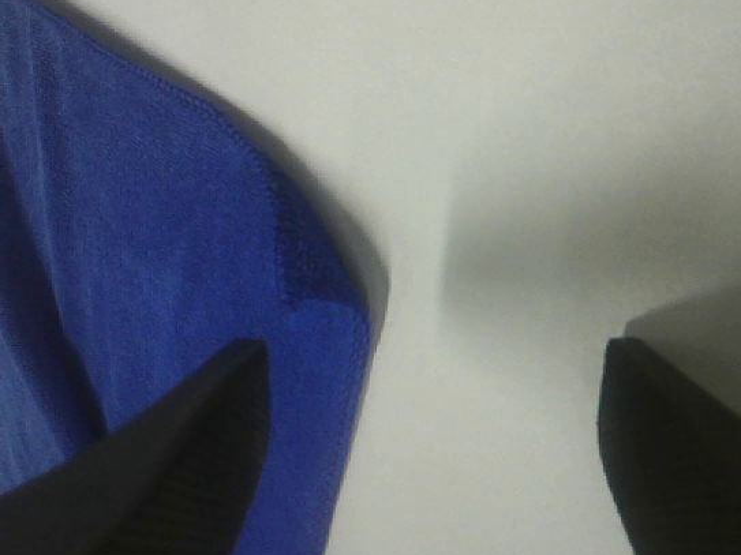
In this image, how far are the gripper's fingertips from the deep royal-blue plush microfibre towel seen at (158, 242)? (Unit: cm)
I'd put it at 13 centimetres.

